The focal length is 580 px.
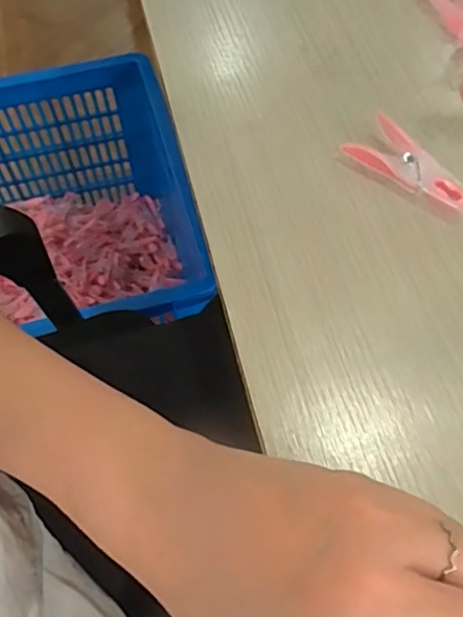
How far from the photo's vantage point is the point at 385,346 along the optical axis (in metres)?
0.298

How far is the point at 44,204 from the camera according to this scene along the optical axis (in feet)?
3.558

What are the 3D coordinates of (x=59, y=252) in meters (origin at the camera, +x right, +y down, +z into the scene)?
(-0.300, -0.098, 1.011)

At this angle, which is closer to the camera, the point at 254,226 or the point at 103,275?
the point at 254,226

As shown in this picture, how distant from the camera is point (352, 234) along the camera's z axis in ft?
1.090

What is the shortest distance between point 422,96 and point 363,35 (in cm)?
7.4

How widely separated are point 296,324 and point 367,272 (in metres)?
0.053

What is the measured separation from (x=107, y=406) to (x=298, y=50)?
29.4 cm

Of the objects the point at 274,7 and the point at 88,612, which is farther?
the point at 274,7

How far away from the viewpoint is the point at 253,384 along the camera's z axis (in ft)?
0.938

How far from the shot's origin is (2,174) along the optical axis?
3.440 ft

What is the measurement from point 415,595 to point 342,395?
0.117m

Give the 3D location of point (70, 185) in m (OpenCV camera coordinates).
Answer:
(-0.307, -0.234, 1.105)

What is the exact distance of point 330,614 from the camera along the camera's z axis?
0.564 feet

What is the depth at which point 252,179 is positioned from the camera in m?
0.351

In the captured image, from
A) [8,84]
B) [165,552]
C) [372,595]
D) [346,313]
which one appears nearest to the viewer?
[372,595]

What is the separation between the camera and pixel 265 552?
183 mm

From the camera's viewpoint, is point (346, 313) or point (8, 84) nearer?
point (346, 313)

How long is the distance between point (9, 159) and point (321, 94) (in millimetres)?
791

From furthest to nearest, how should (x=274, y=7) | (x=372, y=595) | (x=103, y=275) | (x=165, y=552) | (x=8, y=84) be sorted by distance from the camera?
(x=103, y=275)
(x=8, y=84)
(x=274, y=7)
(x=165, y=552)
(x=372, y=595)

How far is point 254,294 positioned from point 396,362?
0.263 ft

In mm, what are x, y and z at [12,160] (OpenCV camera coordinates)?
(-390, -263, 1028)

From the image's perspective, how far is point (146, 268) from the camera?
1.077 meters
